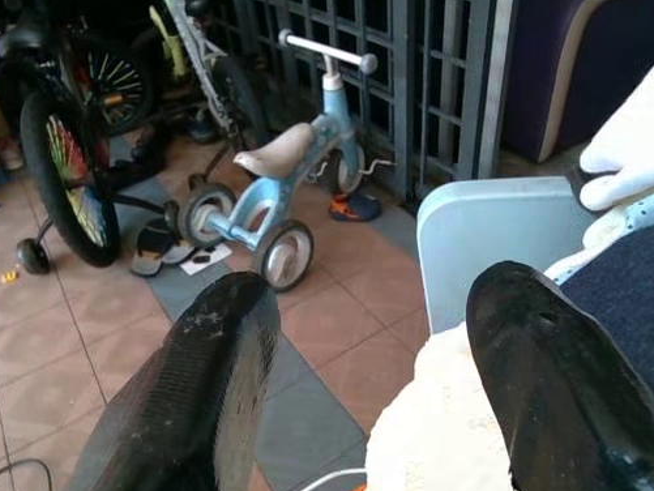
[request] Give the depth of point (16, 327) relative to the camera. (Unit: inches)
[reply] About 48.3 in.
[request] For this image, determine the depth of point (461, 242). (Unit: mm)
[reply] 408 mm, roughly.
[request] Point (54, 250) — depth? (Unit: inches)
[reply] About 56.0 in from the camera.
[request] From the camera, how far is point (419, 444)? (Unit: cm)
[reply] 25.9 cm or so.
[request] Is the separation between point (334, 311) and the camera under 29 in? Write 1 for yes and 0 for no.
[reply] 0
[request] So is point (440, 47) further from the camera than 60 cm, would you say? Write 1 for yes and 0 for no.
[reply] 1
